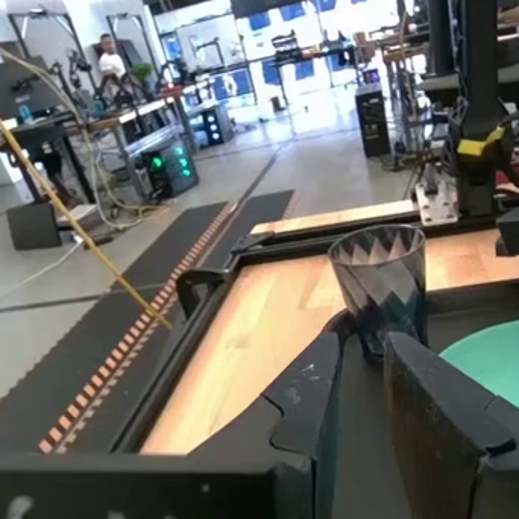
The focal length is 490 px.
What's the left-right separation from the fingertips to the dark cup near x=383, y=273 (cm)? Positive means right.
4.7
How much does the wrist need to advance for the fingertips to be even with the dark cup near x=383, y=273 (cm)?
32.0
